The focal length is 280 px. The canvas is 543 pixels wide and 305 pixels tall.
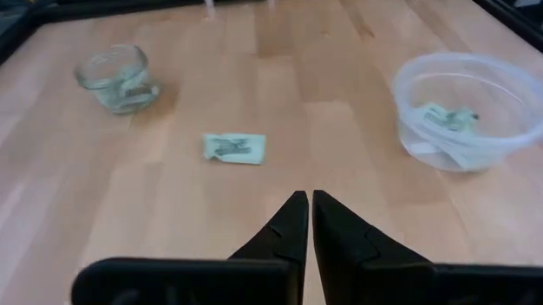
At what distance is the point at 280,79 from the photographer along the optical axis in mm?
329

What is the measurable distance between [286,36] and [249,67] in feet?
0.28

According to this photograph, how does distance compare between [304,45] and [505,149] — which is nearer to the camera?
[505,149]

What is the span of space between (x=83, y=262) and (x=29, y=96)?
27.4 cm

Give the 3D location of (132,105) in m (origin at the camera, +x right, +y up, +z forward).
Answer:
(-0.154, 0.052, 0.312)

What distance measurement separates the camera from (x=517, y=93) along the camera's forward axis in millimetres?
217

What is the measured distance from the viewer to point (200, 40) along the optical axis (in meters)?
0.41

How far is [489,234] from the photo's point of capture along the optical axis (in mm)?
190

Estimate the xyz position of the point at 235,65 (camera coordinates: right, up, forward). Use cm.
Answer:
(-4.6, 11.1, 35.8)

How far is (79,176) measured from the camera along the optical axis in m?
0.26

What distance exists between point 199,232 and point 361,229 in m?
0.17

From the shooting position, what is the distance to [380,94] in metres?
0.30

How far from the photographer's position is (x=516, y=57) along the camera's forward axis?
12.43 inches

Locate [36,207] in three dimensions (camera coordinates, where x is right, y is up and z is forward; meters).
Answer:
(-0.202, -0.048, 0.241)

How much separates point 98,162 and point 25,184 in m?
0.07

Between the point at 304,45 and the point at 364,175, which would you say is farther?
the point at 304,45

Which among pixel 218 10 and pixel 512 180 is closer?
pixel 512 180

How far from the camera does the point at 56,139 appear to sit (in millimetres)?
297

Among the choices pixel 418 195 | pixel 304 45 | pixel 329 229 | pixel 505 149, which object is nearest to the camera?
pixel 329 229

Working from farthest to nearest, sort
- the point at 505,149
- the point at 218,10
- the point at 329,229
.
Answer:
the point at 218,10
the point at 505,149
the point at 329,229

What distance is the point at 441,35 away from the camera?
360 millimetres

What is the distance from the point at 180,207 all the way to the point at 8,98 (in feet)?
1.03

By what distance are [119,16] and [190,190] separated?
42.9 cm
